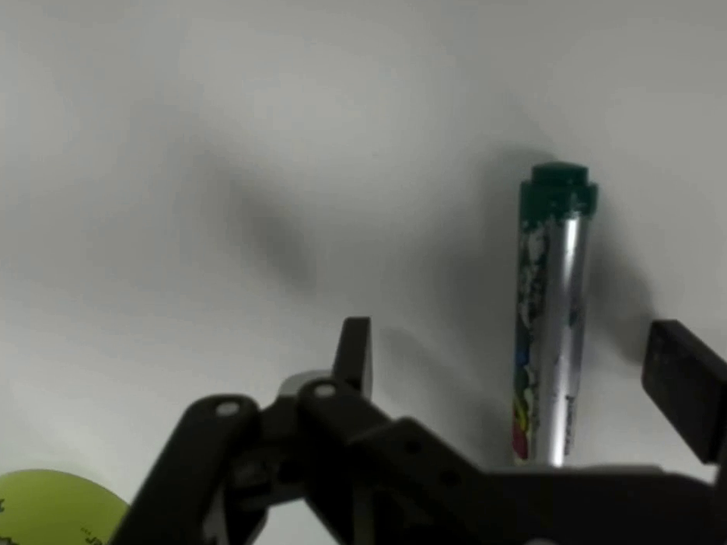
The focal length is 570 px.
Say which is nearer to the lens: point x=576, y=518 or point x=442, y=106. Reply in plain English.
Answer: It looks like point x=576, y=518 is nearer.
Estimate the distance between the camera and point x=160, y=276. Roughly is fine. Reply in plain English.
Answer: Around 183 millimeters.
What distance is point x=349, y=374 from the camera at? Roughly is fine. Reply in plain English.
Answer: 128 millimeters.
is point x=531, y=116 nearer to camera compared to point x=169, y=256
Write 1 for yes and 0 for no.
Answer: 1
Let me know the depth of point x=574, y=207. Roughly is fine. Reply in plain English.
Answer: 139 millimeters.
